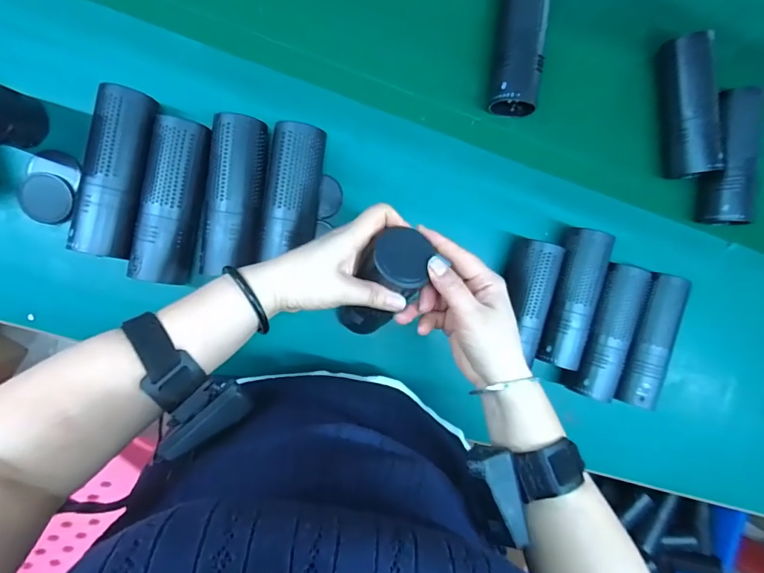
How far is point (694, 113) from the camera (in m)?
0.51
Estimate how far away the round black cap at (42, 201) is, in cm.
45.4
